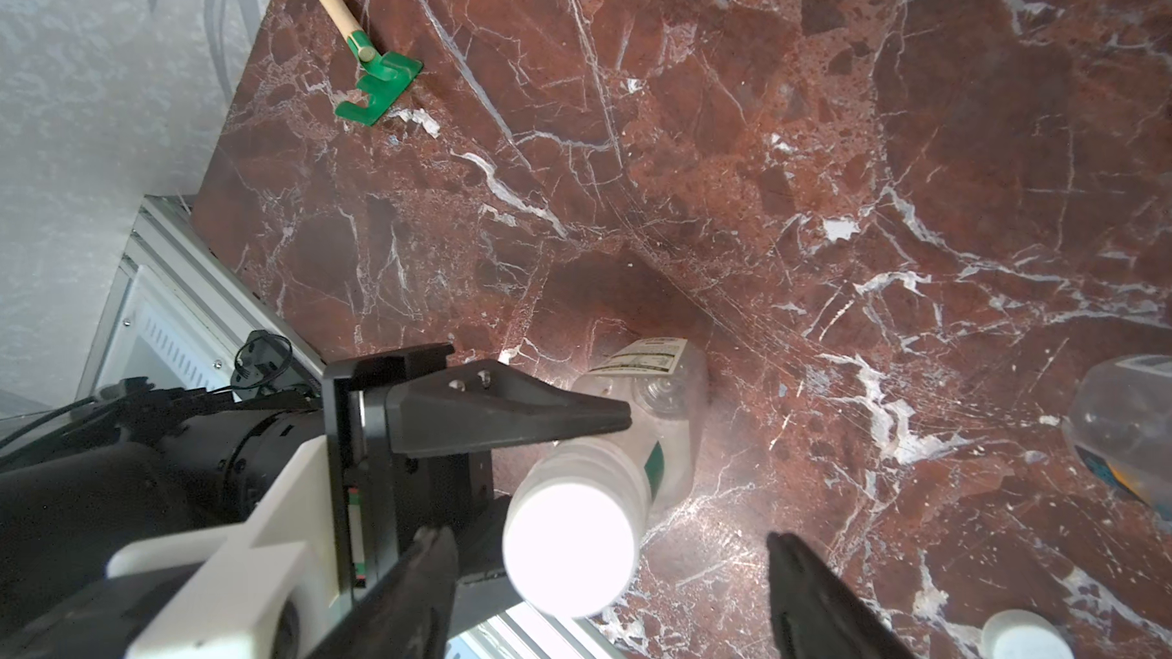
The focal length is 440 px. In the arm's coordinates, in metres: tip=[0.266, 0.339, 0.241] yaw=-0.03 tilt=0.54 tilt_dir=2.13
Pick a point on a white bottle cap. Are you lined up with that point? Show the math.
White bottle cap: at (575, 526)
Going straight down, the gripper lands at: (642, 491)
Gap right in the picture ≈ -0.017 m
Gap up in the picture ≈ -0.009 m
Picture right, in the arm's axes = (cos(yaw), sin(yaw)) = (cos(-0.03), sin(-0.03)) = (1.000, -0.030)
Picture up, in the arm's axes = (-sin(yaw), cos(yaw)) = (0.030, 1.000)
Move = gap right × picture right + gap up × picture up = -0.017 × (1.000, -0.030) + (-0.009) × (0.030, 1.000) = (-0.017, -0.008) m
New position = tip + move = (0.266, 0.339) + (-0.017, -0.008) = (0.249, 0.331) m
Length of the move = √((-0.017)² + (-0.008)²) = 0.019 m
Lined up (within 0.02 m)? 0.019 < 0.02, so yes
